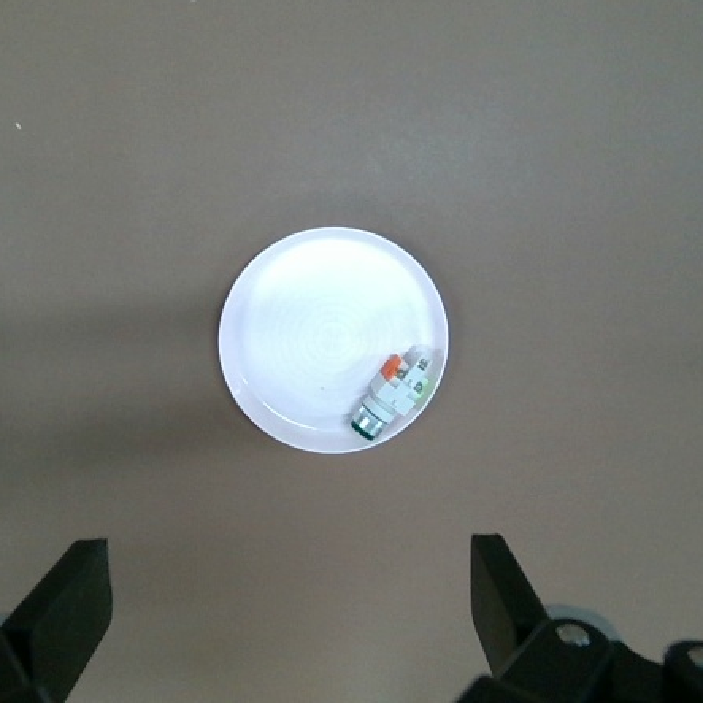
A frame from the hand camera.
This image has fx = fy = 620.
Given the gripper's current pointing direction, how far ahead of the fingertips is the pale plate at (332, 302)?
34.4 centimetres.

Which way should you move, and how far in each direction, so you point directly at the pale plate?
1.6 centimetres right and 3.8 centimetres up.

